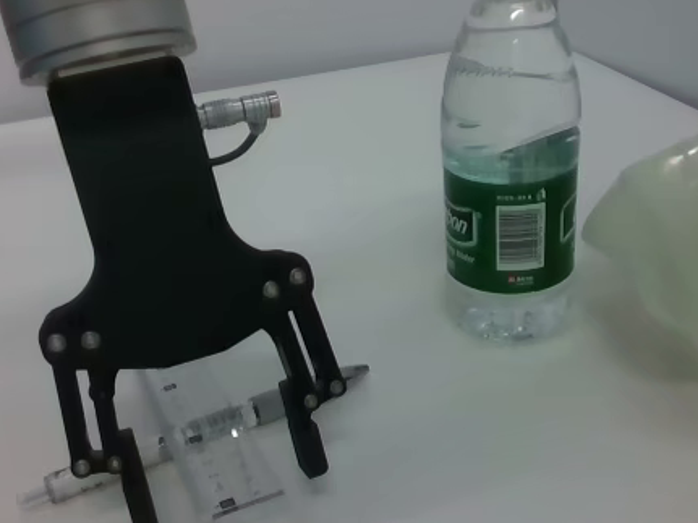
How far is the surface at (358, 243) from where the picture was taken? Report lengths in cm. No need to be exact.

55 centimetres.

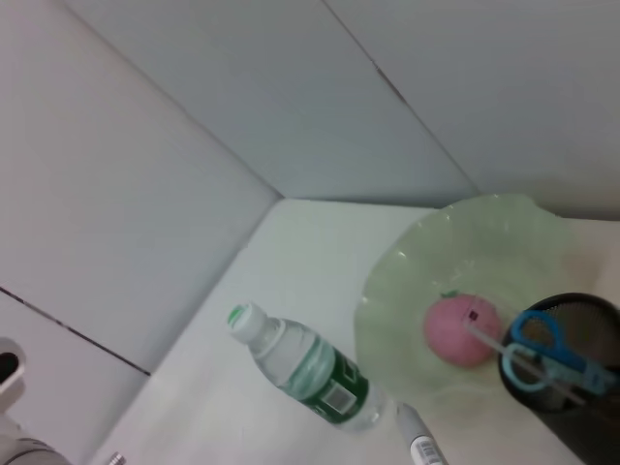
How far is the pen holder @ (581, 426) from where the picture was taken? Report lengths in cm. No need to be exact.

35 centimetres.

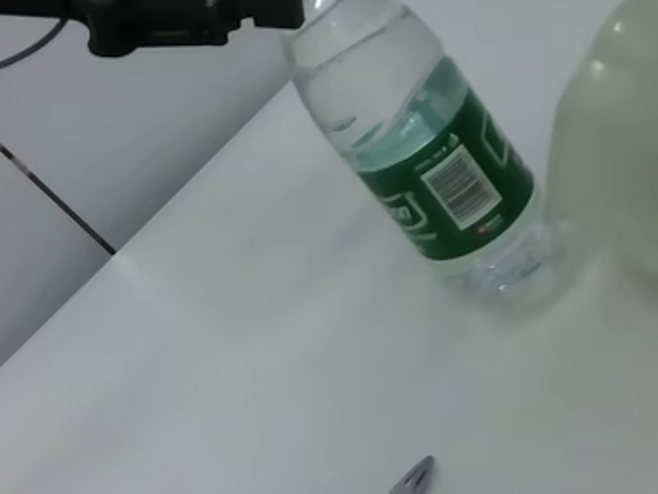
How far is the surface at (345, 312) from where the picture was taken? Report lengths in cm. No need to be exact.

59 centimetres.

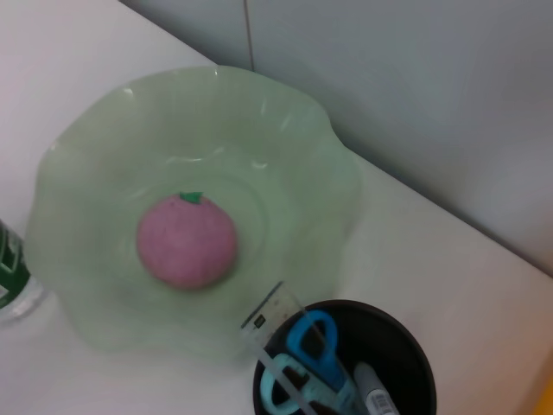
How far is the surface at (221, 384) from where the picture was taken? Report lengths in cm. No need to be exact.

34 centimetres.

